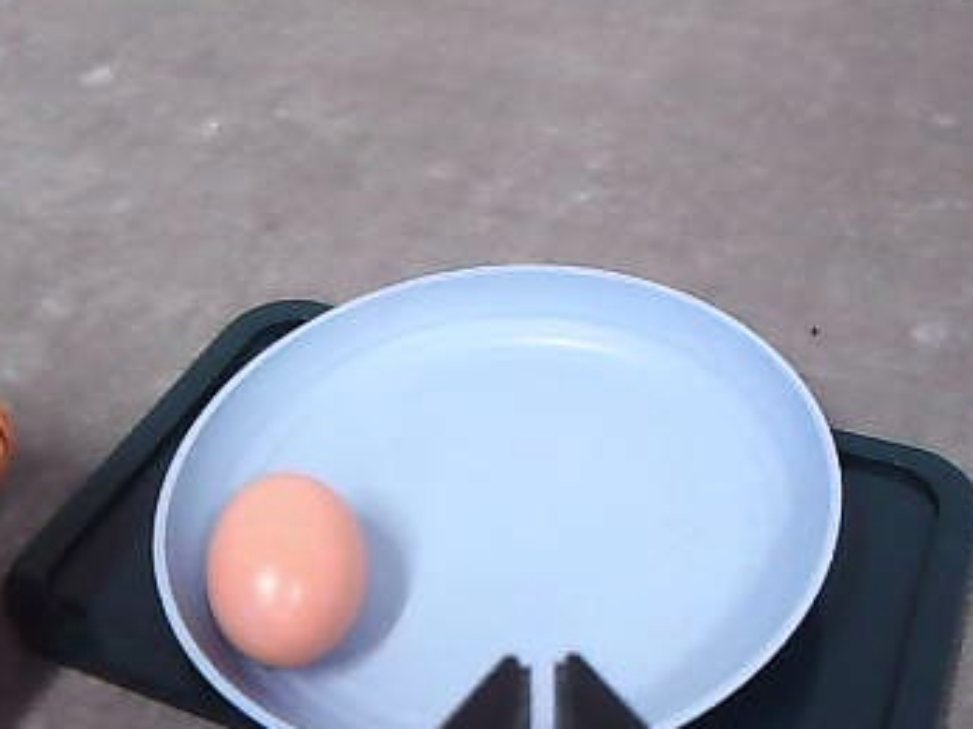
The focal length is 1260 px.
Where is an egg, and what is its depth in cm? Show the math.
Position in the image: (284, 548)
Opposite edges: (287, 475), (287, 665)
Apparent span = 665 - 475 = 190 px
True span ~ 5.2 cm
Depth = focal length * true span / apparent span = 1260 * 5.2 / 190 = 34.5 cm
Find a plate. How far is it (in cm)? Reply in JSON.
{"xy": [579, 464], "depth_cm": 40.2}
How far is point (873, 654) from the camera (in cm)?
35.4
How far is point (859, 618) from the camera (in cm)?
36.3
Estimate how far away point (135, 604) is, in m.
0.38
